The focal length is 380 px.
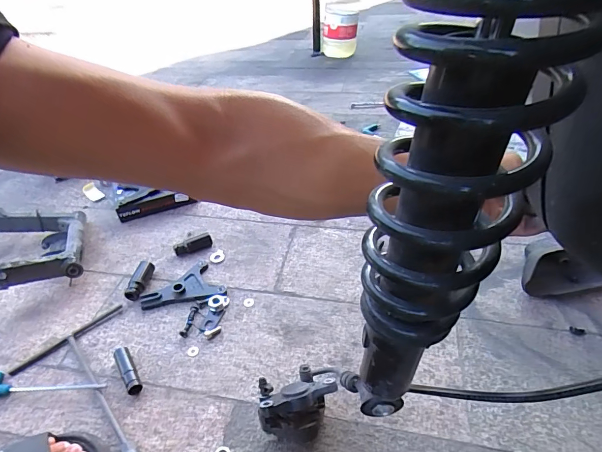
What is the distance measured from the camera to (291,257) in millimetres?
734

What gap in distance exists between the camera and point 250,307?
644mm

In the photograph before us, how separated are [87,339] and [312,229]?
1.494ft

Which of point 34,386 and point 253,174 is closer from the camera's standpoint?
point 253,174

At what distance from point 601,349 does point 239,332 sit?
528mm

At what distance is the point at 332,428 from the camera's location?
0.484 meters

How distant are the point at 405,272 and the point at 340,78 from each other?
1.473 meters

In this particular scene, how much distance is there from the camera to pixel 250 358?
1.868 ft

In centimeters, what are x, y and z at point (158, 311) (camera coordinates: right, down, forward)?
(-24.4, 14.6, 64.0)

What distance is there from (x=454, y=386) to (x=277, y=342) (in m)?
0.258

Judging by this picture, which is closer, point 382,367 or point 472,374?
point 382,367

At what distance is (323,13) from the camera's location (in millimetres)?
1659

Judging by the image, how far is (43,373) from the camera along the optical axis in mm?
558

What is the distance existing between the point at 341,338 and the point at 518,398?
334 mm

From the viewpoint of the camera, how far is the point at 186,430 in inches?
19.14

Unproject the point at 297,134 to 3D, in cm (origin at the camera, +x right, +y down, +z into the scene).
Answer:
(-0.3, -6.7, 28.3)

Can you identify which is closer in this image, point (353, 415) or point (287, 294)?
point (353, 415)

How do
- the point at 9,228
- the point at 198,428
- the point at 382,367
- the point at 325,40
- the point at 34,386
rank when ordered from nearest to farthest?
the point at 382,367
the point at 198,428
the point at 34,386
the point at 9,228
the point at 325,40

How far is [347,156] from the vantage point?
0.987 feet

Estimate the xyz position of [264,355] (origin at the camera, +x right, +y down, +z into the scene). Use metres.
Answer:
(-0.056, 0.196, 0.571)

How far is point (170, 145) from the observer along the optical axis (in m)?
0.252

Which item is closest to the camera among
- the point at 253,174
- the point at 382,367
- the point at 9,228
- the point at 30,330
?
the point at 382,367

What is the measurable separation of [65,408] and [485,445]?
0.555 meters
